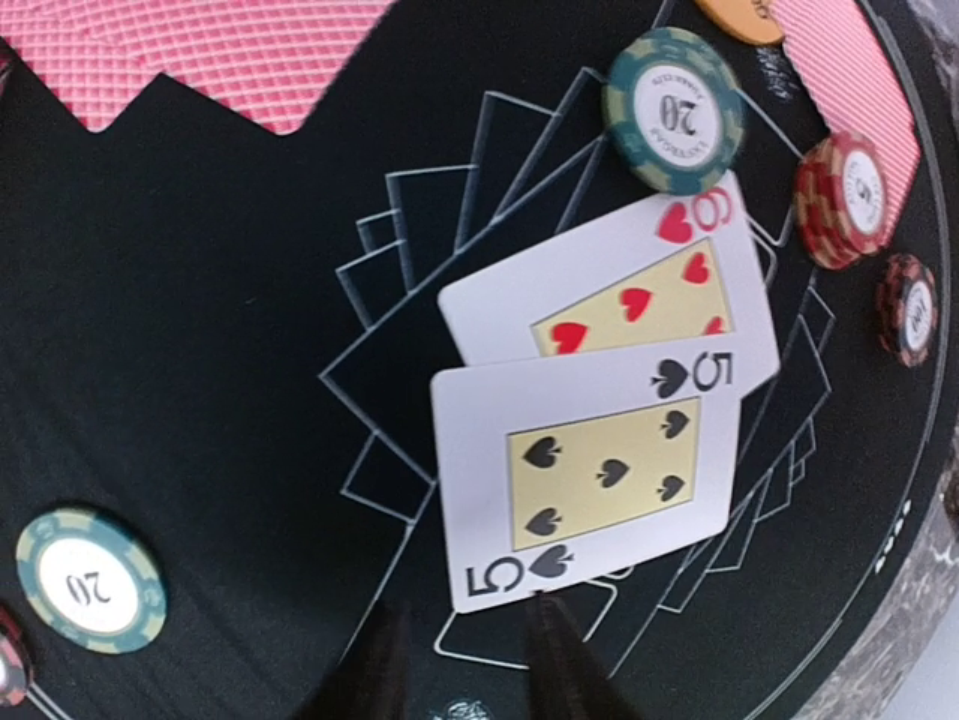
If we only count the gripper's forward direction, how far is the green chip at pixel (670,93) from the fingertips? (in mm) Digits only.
60
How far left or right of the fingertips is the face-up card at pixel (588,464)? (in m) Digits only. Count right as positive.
+0.029
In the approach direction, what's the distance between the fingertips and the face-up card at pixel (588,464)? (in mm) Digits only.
37
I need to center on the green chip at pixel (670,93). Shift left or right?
right
